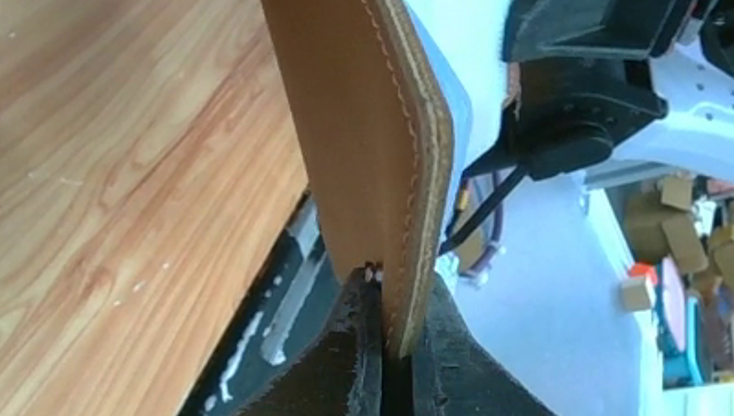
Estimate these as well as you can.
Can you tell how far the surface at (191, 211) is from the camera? Close to 13 in.
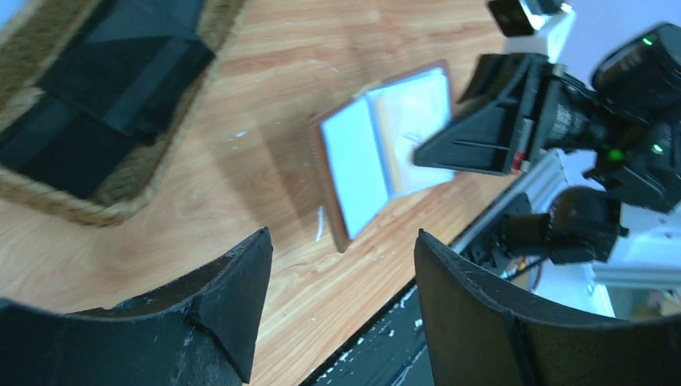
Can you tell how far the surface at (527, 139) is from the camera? Close to 11 in.
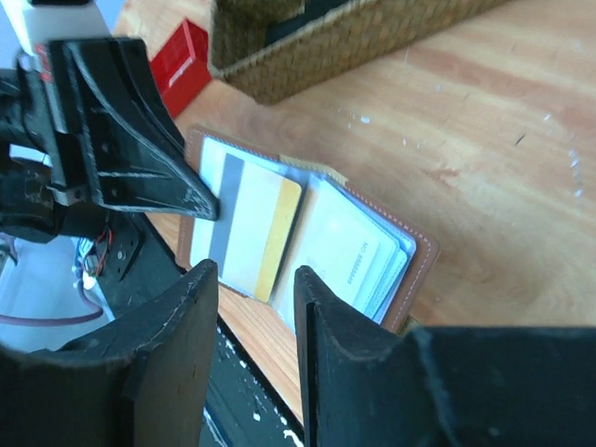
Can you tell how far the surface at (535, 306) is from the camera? Close to 9 in.
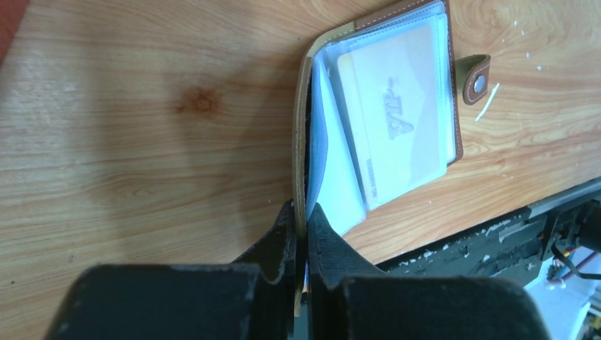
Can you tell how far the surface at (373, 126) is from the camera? Close to 6 in.
